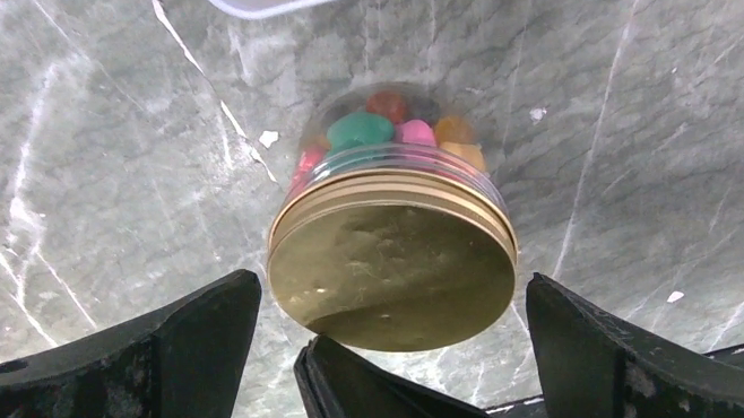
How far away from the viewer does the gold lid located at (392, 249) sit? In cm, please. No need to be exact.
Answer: around 15 centimeters
